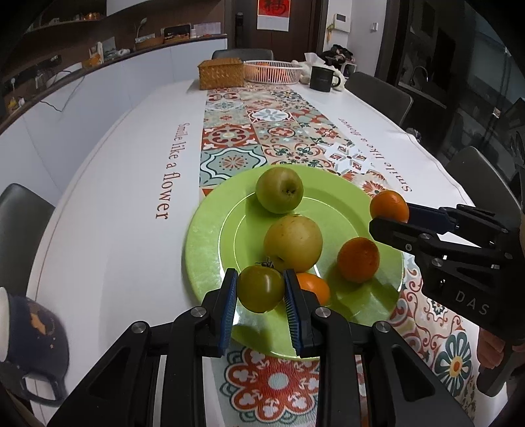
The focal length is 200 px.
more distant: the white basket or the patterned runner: The white basket.
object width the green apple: 5 cm.
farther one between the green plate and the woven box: The woven box.
